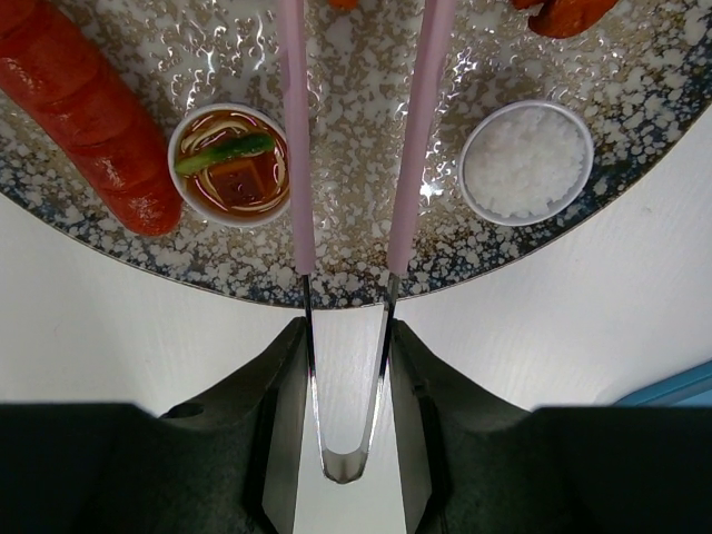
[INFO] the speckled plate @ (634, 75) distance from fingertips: 13 centimeters
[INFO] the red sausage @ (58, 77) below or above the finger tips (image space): above
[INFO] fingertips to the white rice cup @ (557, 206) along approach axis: 3 centimeters
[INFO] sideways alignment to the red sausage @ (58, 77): 8 centimeters left
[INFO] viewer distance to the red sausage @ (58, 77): 12 centimeters
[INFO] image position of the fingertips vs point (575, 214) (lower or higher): lower
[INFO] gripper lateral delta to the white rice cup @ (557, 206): 7 centimeters right
